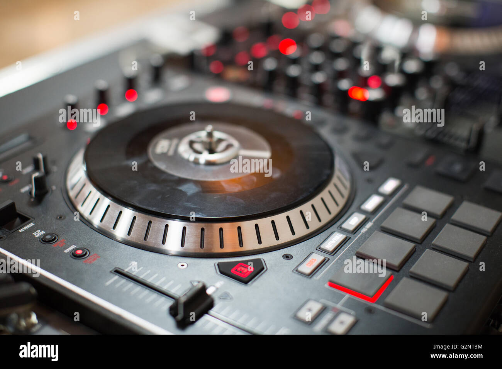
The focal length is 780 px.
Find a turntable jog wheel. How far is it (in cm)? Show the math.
Pixel: (208, 181)
Edge pixels: (65, 181), (349, 181)
Size in the image = 349 − 65 = 284 px
True size ≈ 20.3 cm
Depth = focal length × true size / size in the image = 780 × 20.3 / 284 = 55.8 cm
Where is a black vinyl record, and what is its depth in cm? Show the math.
Pixel: (207, 195)
Edge pixels: (86, 163), (331, 165)
Size in the image = √((331 − 86)² + (165 − 163)²) = 245 px
True size ≈ 17.8 cm
Depth = focal length × true size / size in the image = 780 × 17.8 / 245 = 56.7 cm
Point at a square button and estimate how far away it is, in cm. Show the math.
Pixel: (416, 299)
Edge pixels: (387, 296), (443, 303)
Size in the image = √((443 − 387)² + (303 − 296)²) = 56 px
True size ≈ 3.6 cm
Depth = focal length × true size / size in the image = 780 × 3.6 / 56 = 50.1 cm
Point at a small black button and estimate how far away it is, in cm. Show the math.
Pixel: (242, 269)
Edge pixels: (218, 269), (264, 268)
Size in the image = √((264 − 218)² + (269 − 268)²) = 46 px
True size ≈ 3.0 cm
Depth = focal length × true size / size in the image = 780 × 3.0 / 46 = 50.9 cm
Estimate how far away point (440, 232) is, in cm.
54.2
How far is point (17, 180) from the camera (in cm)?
57.7
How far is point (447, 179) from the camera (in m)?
0.603
